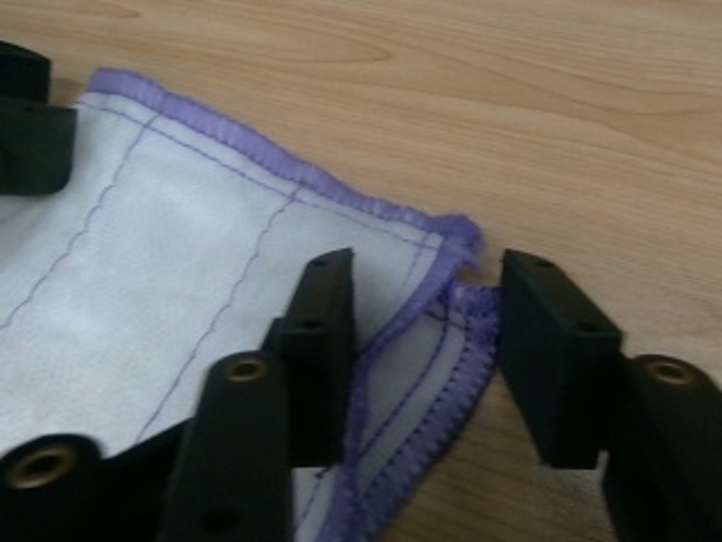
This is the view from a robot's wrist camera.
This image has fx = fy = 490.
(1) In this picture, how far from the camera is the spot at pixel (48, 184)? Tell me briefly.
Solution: 0.115 metres, roughly.
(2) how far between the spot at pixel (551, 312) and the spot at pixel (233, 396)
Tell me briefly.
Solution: They're about 0.047 metres apart.
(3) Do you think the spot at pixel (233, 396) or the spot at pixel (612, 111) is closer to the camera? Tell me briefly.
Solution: Looks like the spot at pixel (233, 396).
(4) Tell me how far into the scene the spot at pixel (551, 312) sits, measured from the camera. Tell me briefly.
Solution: Close to 0.073 metres.
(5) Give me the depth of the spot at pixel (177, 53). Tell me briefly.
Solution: 0.170 metres.
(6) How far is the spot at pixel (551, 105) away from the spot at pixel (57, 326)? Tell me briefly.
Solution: Looks like 0.137 metres.
